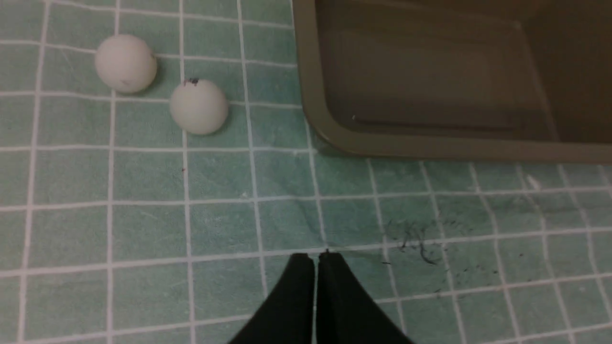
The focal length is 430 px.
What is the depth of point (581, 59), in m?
0.396
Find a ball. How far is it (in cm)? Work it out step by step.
Pixel: (126, 62)
Endpoints: (103, 81), (148, 45)
Size in pixels = √((148 - 103)² + (81 - 45)²) = 58 px
Real size ≈ 3.8 cm
Distance = focal length × real size / size in pixels = 430 × 3.8 / 58 = 28.2 cm
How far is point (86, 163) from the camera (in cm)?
29.0
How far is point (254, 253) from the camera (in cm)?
29.9
